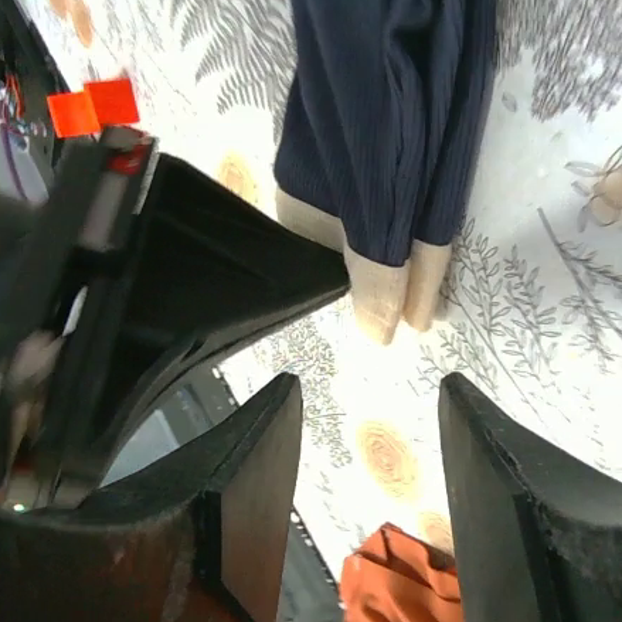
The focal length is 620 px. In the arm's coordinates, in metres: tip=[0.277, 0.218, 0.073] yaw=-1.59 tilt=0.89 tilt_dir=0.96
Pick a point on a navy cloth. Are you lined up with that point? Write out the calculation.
Navy cloth: at (394, 21)
Going straight down, the gripper lands at: (530, 305)
Error right in the image: about -0.038 m
Error up in the image: about 0.081 m
Image right, in the arm's axes = (cos(yaw), sin(yaw)) = (cos(-1.59), sin(-1.59)) = (-0.019, -1.000)
Image up, in the arm's axes = (-sin(yaw), cos(yaw)) = (1.000, -0.019)
Move = error right * image right + error up * image up = -0.038 * (-0.019, -1.000) + 0.081 * (1.000, -0.019) = (0.082, 0.036) m
New position = tip + move = (0.277, 0.218) + (0.082, 0.036) = (0.359, 0.254) m
Length of the move = sqrt(0.082^2 + 0.036^2) = 0.090 m
Lined up (within 0.02 m)? 0.090 >= 0.02, so no
